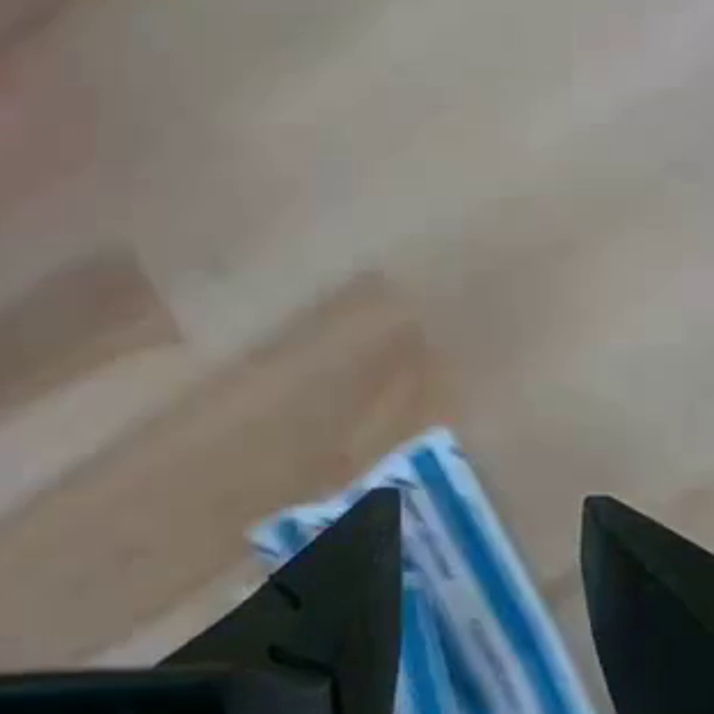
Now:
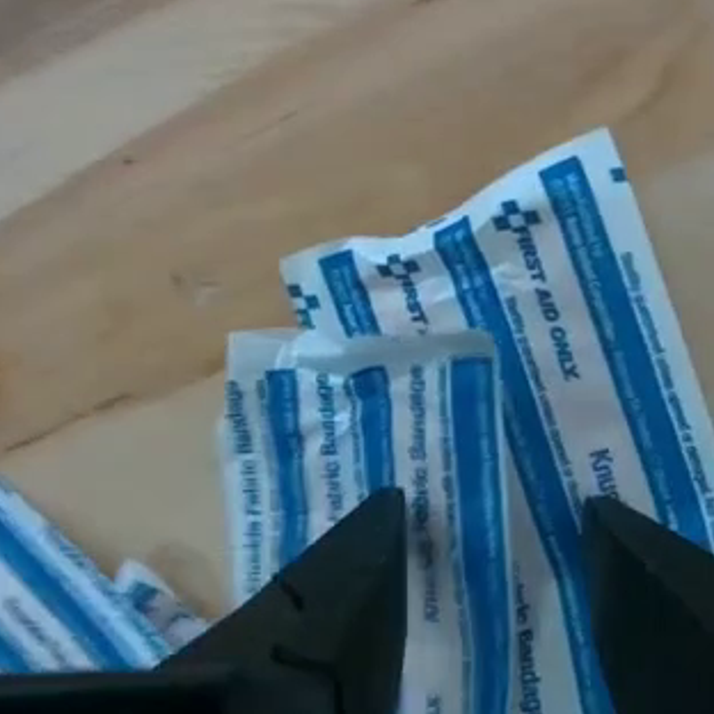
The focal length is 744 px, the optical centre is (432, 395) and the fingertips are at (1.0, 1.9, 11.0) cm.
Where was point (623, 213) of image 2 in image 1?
[462, 474]
